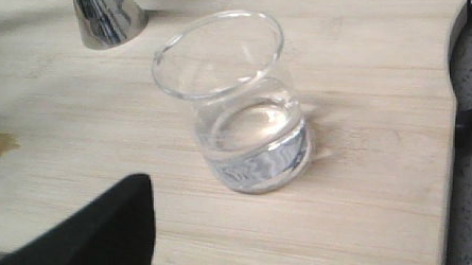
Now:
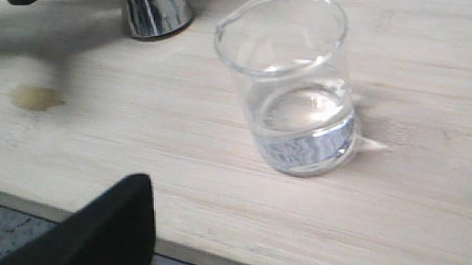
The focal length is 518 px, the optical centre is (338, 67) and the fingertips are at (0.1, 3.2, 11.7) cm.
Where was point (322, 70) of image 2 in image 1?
[267, 84]
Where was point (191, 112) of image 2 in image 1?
[147, 141]
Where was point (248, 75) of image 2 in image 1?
[189, 100]
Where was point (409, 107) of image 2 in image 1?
[361, 111]
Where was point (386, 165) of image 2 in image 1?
[341, 172]
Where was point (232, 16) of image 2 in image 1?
[171, 42]
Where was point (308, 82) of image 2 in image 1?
[258, 97]
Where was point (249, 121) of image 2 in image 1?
[200, 145]
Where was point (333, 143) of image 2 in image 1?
[286, 156]
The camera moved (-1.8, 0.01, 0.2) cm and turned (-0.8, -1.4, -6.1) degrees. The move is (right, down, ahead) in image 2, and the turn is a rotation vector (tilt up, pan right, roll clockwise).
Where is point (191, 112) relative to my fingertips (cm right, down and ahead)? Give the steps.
Same point in image 1: (147, 141)
Lens distortion: small
Corrected for the turn = (147, 141) rotated by (0.8, 1.4, 6.1) degrees = (155, 113)
Disparity in x = 155 - 191 = -36 px
Pixels from centre = 155 - 338 = -183 px
Depth = (focal length · move right - pixels from centre · move ahead) / disparity = (518 · (-1.8) - (-183) · 0.2) / (-36) = (-932.4 - (-36.6)) / (-36) = -895.8 / (-36) = 24.9 cm
Right of the camera = (x - centre x) · depth / focal length = (191 - 338) · 24.9 / 518 = -7.1 cm
Down from the camera = (y - centre y) · depth / focal length = (112 - 67) · 24.9 / 518 = 2.2 cm
Offset = (right, down, depth) - fingertips = (-7.1, 2.2, 24.9) - (0.1, 3.2, 11.7) = (-7.2, -1.0, 13.2) cm
Between the fingers? no
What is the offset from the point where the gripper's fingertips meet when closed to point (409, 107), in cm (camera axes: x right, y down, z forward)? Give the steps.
Same point in image 1: (361, 111)
Lens distortion: small
Corrected for the turn = (361, 111) rotated by (0.8, 1.4, 6.1) degrees = (369, 107)
Disparity in x = 369 - 409 = -40 px
Pixels from centre = 369 - 338 = 31 px
Depth = (focal length · move right - pixels from centre · move ahead) / disparity = (518 · (-1.8) - 31 · 0.2) / (-40) = (-932.4 - 6.2) / (-40) = -938.6 / (-40) = 23.5 cm
Right of the camera = (x - centre x) · depth / focal length = (409 - 338) · 23.5 / 518 = 3.2 cm
Down from the camera = (y - centre y) · depth / focal length = (107 - 67) · 23.5 / 518 = 1.8 cm
Offset = (right, down, depth) - fingertips = (3.2, 1.8, 23.5) - (0.1, 3.2, 11.7) = (3.1, -1.4, 11.8) cm
Between the fingers? no
